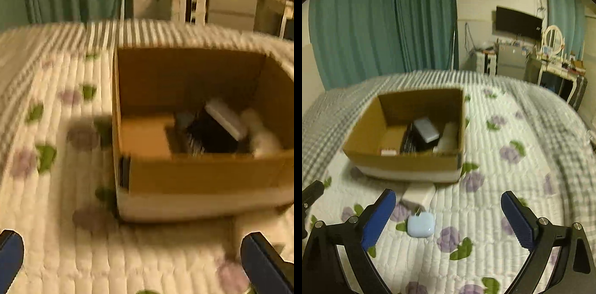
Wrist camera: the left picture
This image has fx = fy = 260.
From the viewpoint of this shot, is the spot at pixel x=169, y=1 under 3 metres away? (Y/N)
Y
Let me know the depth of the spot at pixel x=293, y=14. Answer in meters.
The spot at pixel x=293, y=14 sits about 1.660 metres away.
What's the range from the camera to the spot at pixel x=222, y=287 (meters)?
Roughly 0.215 metres from the viewpoint.
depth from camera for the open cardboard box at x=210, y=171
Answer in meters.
Maybe 0.194 metres.
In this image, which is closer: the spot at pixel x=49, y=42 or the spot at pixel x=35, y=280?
Closer: the spot at pixel x=35, y=280
